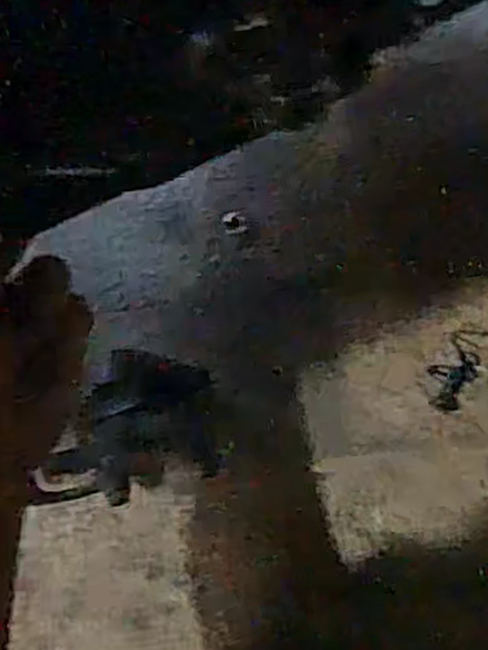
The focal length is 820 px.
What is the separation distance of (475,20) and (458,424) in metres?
0.23

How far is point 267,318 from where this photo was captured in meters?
0.51

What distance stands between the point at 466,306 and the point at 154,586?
25.4 centimetres

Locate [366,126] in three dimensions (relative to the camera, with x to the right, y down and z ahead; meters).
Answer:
(0.072, -0.117, 0.477)

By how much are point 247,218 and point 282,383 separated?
10.4 cm

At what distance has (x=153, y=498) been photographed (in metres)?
0.51

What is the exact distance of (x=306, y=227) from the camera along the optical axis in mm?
497

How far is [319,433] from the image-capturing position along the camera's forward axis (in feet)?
1.66

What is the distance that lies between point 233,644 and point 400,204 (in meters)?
0.28

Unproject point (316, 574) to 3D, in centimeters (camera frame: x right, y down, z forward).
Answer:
(4.4, 14.9, 50.3)

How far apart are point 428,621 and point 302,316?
19.1cm

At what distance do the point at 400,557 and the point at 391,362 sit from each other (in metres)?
0.11

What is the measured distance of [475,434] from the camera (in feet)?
1.61

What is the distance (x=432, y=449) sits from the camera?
19.47 inches

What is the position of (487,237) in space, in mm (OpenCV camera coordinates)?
(144, -52, 485)

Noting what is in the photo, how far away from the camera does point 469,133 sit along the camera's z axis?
0.47 m

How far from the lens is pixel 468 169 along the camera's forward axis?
1.567ft

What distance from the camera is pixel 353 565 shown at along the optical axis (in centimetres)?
49.8
